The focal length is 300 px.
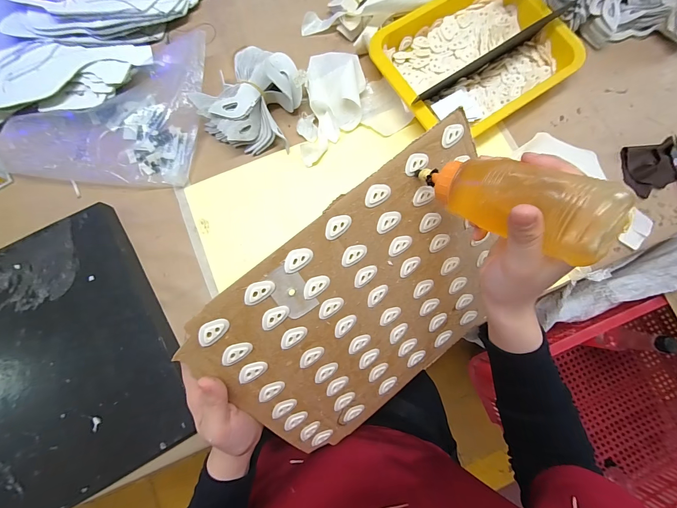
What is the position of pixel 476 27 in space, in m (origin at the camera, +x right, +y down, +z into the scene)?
(0.203, -0.332, 0.432)

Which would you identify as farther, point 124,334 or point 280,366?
point 124,334

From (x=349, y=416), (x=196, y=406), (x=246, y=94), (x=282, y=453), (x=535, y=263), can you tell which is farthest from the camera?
(x=282, y=453)

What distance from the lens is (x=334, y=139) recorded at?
41.1 centimetres

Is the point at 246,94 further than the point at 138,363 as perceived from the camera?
Yes

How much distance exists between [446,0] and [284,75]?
26.1 cm

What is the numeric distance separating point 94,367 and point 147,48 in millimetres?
429

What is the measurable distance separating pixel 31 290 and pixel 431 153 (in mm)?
471

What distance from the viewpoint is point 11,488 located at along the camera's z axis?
0.31 meters

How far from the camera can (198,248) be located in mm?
389

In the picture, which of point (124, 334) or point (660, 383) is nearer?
point (124, 334)

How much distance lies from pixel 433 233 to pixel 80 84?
1.629 feet

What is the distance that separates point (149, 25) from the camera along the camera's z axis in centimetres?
42.4

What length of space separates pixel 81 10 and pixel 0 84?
0.15 meters

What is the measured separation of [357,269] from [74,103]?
17.41 inches

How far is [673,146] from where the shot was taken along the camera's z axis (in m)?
0.40

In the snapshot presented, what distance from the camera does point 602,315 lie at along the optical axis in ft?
2.04

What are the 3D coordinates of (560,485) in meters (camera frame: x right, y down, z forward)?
(0.204, 0.213, 0.271)

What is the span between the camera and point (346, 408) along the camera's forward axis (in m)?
0.33

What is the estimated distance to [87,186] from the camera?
15.85 inches

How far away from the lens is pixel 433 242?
298 mm

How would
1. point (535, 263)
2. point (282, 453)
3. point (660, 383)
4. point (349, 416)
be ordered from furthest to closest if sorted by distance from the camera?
point (660, 383) > point (282, 453) > point (349, 416) > point (535, 263)

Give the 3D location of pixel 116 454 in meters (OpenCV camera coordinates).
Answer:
(-0.238, 0.215, 0.317)
